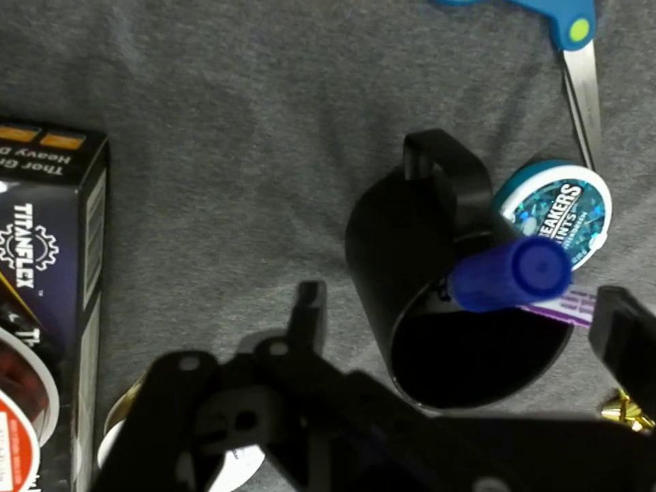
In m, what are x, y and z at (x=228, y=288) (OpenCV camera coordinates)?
(-0.057, 0.024, 0.295)

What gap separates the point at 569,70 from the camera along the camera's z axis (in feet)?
0.84

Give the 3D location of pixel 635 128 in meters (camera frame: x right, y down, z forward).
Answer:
(0.184, -0.071, 0.287)

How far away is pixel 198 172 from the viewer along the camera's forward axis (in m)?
0.26

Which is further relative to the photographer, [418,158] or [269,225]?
[269,225]

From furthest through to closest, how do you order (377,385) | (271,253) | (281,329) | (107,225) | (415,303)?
(281,329) > (271,253) > (107,225) > (415,303) > (377,385)

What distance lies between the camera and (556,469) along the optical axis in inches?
3.15

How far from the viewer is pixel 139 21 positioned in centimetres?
22.1

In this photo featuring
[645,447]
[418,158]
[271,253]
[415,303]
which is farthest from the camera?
[271,253]

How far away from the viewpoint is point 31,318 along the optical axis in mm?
217

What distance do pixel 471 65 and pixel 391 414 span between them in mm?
215

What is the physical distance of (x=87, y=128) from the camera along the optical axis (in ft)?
0.79

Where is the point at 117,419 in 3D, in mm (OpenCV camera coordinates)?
(-125, 104, 312)

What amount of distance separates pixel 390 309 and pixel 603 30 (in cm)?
19.4

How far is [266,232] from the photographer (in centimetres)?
28.1

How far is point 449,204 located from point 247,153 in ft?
0.37

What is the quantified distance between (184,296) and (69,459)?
9.5cm

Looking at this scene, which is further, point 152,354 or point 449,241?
point 152,354

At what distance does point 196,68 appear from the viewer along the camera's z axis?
0.766 ft

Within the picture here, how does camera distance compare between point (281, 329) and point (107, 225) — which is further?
point (281, 329)

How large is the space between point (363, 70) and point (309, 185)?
0.07 m

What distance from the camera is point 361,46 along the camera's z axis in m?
0.24

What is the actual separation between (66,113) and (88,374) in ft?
0.43
